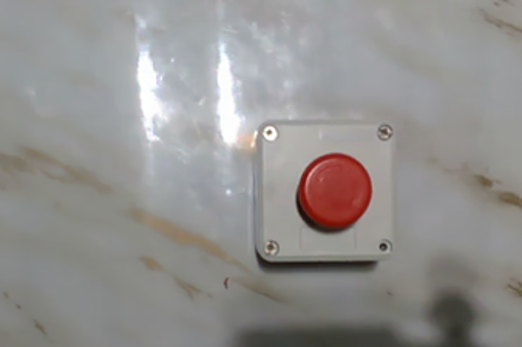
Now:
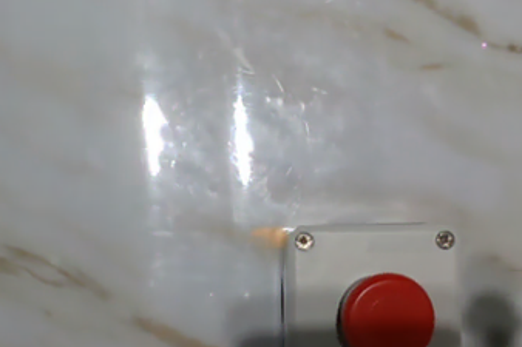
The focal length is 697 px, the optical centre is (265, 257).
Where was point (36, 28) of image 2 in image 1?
out of view
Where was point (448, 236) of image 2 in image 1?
[388, 130]
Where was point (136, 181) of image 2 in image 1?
[130, 93]
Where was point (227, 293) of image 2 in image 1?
[209, 190]
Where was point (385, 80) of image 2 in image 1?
[343, 7]
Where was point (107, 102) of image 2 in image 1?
[105, 24]
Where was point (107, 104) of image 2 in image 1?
[105, 25]
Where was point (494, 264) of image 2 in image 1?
[435, 166]
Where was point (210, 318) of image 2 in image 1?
[195, 210]
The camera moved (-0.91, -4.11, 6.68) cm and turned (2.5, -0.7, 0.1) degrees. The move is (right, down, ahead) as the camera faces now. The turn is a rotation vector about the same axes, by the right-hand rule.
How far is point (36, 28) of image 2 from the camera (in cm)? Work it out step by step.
In image 1: out of view, so can't triangulate
Estimated depth ≈ 34.9 cm
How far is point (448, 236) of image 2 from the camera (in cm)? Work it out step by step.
In image 1: (388, 130)
Lens distortion: small
Corrected for the turn = (388, 130) rotated by (-2.5, 0.7, -0.1) degrees = (396, 161)
Parallax in y = 161 - 236 = -75 px
Pixels from centre = 161 - 257 = -96 px
Depth = (focal length · move down - pixels from centre · move ahead) / parallax = (697 · (-4.11) - (-96) · 6.68) / (-75) = (-2864.67 - (-641.28)) / (-75) = -2223.39 / (-75) = 29.6 cm
